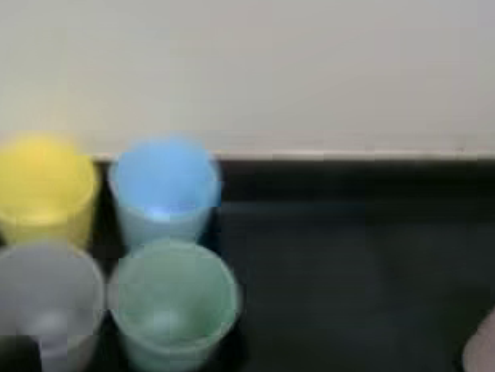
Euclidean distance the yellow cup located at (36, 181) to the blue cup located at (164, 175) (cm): 9.3
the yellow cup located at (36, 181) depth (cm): 37.7
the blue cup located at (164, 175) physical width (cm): 7.8
